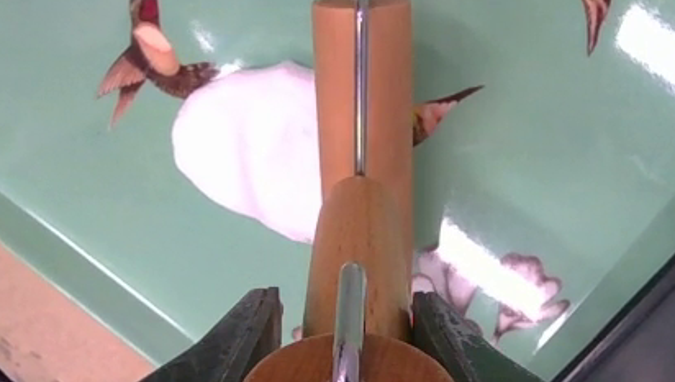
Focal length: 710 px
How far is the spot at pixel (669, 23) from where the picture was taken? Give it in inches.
approx. 9.1 inches

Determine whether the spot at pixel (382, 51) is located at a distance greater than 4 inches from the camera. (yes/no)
yes

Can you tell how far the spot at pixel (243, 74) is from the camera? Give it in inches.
approx. 11.0 inches

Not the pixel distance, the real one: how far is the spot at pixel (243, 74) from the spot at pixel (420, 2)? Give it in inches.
approx. 2.9 inches

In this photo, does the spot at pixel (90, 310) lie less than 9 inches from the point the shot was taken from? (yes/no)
no

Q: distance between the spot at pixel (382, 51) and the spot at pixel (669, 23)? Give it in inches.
approx. 3.9 inches

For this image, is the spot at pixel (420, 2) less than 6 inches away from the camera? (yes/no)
no

